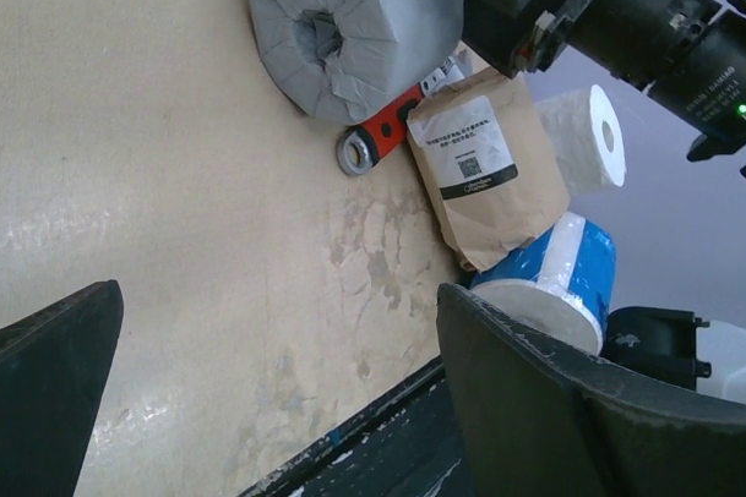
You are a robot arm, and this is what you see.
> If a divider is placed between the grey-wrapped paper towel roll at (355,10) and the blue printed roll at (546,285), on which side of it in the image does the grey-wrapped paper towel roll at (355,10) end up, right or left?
left
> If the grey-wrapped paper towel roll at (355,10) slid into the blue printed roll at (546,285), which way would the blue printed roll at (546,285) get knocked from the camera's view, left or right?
right
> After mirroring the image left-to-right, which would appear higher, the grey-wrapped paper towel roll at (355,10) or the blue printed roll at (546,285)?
the grey-wrapped paper towel roll
